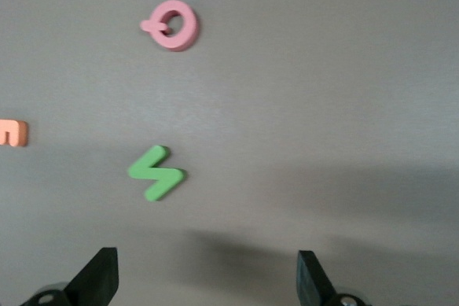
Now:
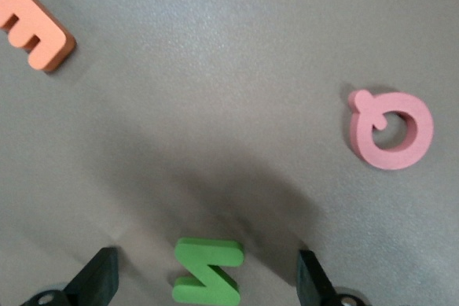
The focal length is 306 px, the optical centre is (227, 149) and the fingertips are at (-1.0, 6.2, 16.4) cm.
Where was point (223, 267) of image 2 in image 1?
[159, 162]
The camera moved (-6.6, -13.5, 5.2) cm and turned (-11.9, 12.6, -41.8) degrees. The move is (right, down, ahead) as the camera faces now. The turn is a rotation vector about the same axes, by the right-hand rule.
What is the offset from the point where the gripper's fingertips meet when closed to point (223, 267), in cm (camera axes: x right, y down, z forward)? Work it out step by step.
In image 1: (159, 162)
Lens distortion: small
Corrected for the turn = (159, 162) rotated by (11.9, -12.6, 41.8) degrees = (120, 22)
Disparity in y = 22 - 267 = -245 px
Pixels from centre = 22 - 149 = -127 px
Depth = (focal length * move down - pixels from centre * move ahead) / disparity = (306 * (-13.5) - (-127) * 5.2) / (-245) = (-4131 - (-660.4)) / (-245) = -3470.6 / (-245) = 14.2 cm
Right of the camera = (x - centre x) * depth / focal length = (223 - 227) * 14.2 / 306 = -0.2 cm
Down from the camera = (y - centre y) * depth / focal length = (267 - 149) * 14.2 / 306 = 5.5 cm
Offset = (right, down, depth) - fingertips = (-0.2, 5.5, 14.2) - (-1.0, 6.2, 16.4) = (0.8, -0.7, -2.2) cm
Would closing now pinch that exact spot? yes
